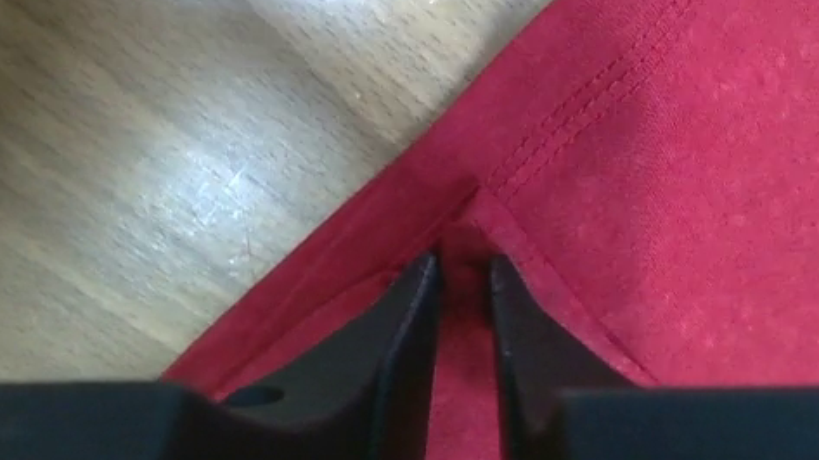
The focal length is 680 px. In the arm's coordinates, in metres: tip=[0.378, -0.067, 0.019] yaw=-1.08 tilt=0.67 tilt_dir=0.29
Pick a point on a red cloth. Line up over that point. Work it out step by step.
Red cloth: pixel (748, 159)
Going straight down, the gripper lands at: (460, 271)
Offset right in the image ≈ 0.066 m
Offset up in the image ≈ 0.022 m
Image right, in the arm's axes = (cos(yaw), sin(yaw)) = (cos(-1.08), sin(-1.08)) = (0.471, -0.882)
Image up, in the arm's axes = (-sin(yaw), cos(yaw)) = (0.882, 0.471)
Move = offset right · image right + offset up · image up = 0.066 · (0.471, -0.882) + 0.022 · (0.882, 0.471) = (0.050, -0.048) m
New position = tip + move = (0.378, -0.067) + (0.050, -0.048) = (0.428, -0.115) m
Distance to move = √(0.050² + (-0.048)²) = 0.069 m
Already lined up (within 0.02 m)? 0.069 ≥ 0.02, so no
